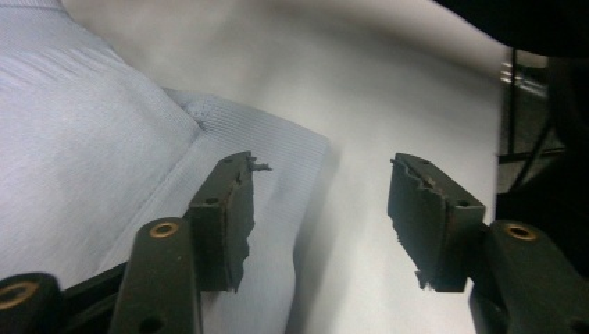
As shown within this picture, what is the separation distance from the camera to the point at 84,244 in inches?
4.73

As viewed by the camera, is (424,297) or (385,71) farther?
(385,71)

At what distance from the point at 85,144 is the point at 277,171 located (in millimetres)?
85

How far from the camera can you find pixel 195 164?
0.142m

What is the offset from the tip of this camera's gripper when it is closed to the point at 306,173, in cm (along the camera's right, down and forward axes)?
(-0.4, -0.5, 3.5)

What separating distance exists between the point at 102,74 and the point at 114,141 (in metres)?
0.036

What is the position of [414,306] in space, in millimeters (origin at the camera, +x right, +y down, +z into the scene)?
(54, 63, 136)

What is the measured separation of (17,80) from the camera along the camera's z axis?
132 millimetres

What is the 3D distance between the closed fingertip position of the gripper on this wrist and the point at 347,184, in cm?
4.4

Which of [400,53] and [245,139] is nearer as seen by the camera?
[245,139]

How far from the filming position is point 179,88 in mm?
162

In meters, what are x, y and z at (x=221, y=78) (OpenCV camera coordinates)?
(-0.041, -0.049, 0.167)

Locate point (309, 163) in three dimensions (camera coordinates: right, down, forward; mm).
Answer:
(7, -2, 150)

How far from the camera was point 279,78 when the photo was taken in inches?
6.76

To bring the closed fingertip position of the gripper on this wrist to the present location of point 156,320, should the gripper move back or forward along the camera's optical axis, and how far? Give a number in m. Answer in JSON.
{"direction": "back", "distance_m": 0.069}

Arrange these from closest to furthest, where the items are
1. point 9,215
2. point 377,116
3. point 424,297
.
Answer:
point 9,215
point 424,297
point 377,116

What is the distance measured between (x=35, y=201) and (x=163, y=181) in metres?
0.047

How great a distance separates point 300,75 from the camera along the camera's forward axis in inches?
6.85

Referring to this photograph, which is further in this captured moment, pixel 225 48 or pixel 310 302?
pixel 225 48

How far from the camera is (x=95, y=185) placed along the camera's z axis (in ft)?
0.416

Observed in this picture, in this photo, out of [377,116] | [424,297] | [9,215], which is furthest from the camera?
[377,116]

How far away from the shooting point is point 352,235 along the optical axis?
14.4 centimetres

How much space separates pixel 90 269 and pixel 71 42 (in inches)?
4.27

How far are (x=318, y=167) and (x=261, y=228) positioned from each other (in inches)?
1.61

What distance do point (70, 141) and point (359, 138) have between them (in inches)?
5.36

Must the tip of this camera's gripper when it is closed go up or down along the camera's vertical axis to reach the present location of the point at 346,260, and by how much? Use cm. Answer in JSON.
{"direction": "down", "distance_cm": 3.6}

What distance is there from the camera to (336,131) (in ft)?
0.536
